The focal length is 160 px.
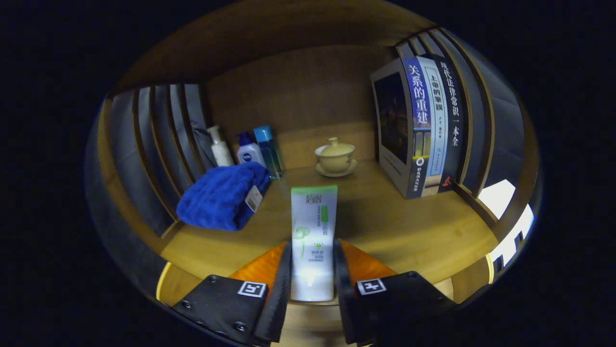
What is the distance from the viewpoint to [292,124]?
1.397 feet

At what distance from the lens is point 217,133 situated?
0.37 metres

